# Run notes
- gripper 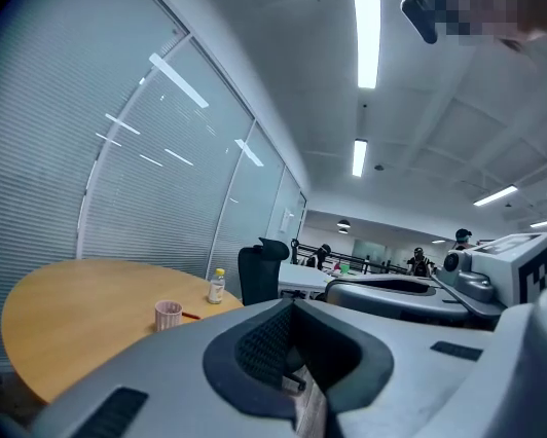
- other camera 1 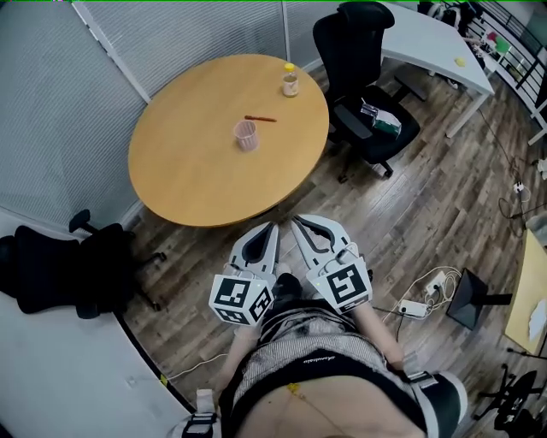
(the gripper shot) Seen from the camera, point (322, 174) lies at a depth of 4.04 meters.
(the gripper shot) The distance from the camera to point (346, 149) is 3.07 meters.
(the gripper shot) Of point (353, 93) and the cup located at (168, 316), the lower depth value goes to the cup located at (168, 316).
